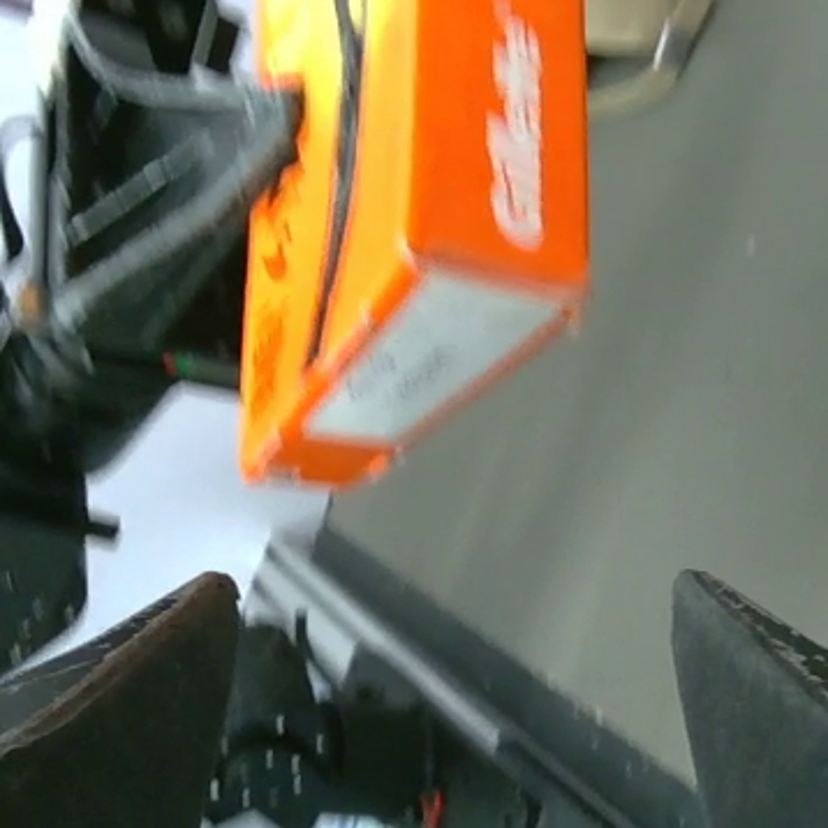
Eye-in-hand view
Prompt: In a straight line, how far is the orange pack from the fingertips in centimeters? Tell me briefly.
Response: Approximately 7 cm.

